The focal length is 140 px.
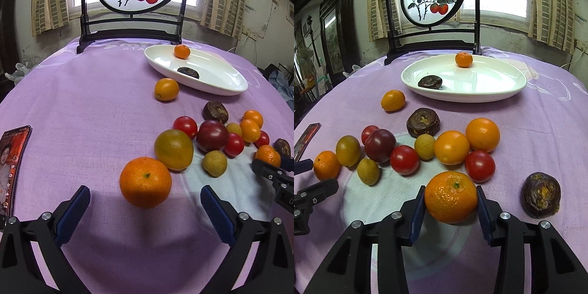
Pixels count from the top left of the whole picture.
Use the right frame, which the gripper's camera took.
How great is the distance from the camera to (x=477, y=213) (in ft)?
0.367

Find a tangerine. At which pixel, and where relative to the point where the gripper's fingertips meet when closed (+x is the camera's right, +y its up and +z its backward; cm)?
(450, 196), offset (-0.4, 0.9, 3.5)

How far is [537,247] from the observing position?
0.047 m

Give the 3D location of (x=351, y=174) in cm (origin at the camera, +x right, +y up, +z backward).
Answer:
(-11.7, -3.4, -15.1)

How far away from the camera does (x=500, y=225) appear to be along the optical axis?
6.7cm

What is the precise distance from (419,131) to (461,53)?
0.909 ft

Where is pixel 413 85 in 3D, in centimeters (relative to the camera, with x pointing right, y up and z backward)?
(-4.4, 9.5, -19.9)

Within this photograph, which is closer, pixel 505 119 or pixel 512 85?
pixel 505 119

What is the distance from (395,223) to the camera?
69mm

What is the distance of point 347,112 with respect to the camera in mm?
252

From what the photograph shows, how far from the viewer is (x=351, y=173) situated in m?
0.153

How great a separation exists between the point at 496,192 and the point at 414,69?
306mm

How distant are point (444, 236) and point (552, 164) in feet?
0.493

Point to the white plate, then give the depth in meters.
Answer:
(496, 95), 0.173 meters

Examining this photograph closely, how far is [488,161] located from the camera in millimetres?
121

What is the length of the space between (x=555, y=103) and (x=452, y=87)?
0.718 feet

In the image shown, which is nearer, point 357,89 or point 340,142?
point 340,142

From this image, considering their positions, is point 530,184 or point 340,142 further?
point 340,142

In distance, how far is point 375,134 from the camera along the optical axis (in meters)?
0.141
